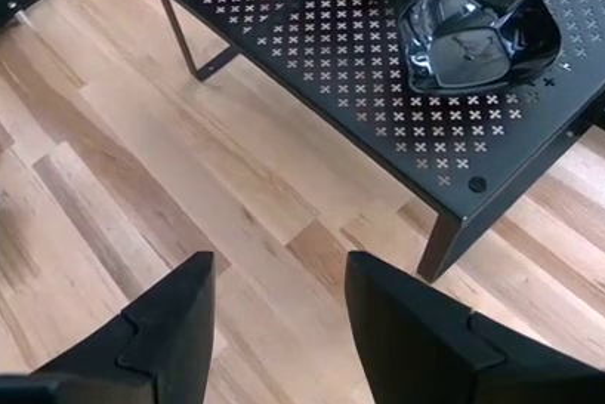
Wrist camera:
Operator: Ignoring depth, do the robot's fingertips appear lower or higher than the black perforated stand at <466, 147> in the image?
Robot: lower
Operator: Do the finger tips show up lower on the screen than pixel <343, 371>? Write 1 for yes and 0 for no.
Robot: 0
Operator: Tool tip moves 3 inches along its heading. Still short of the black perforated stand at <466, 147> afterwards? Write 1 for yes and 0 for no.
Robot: 1
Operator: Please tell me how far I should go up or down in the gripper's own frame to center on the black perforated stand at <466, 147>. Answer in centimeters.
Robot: 2.2 centimeters down
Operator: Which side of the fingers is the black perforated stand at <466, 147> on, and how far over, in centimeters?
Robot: 12.2 centimeters to the right
